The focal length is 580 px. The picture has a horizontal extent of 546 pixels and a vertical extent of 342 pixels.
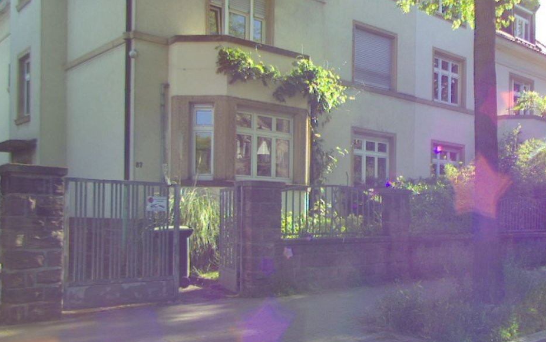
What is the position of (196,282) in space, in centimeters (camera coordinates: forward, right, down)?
(1094, -141, 199)

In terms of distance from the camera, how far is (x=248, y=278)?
9269 millimetres

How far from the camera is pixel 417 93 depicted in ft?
64.8

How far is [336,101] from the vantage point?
1741 cm

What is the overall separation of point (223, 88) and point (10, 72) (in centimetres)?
871

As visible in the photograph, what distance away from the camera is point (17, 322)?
7080mm

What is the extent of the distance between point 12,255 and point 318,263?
191 inches

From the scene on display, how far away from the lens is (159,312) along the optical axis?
7.69 m

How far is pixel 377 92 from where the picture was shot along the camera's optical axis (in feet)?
60.9

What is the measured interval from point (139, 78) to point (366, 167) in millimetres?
7771

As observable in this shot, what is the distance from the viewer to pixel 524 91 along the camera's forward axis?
24480 millimetres

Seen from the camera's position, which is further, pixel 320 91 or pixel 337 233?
pixel 320 91

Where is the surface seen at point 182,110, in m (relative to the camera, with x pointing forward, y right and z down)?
(13.74, -2.04, -1.31)

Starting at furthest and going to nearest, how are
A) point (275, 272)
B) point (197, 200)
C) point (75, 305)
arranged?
point (197, 200), point (275, 272), point (75, 305)

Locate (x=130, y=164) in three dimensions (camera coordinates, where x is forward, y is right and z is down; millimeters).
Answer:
(13611, -3179, -111)

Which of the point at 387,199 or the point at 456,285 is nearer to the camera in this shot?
the point at 456,285

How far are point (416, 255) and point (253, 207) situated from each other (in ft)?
13.7

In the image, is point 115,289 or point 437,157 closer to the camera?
point 115,289

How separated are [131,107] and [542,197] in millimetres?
11170

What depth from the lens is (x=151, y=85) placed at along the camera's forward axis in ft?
45.5

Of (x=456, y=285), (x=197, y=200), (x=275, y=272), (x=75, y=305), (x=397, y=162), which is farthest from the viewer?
(x=397, y=162)

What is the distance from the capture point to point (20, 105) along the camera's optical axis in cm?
1831

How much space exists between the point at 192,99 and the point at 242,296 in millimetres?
6045
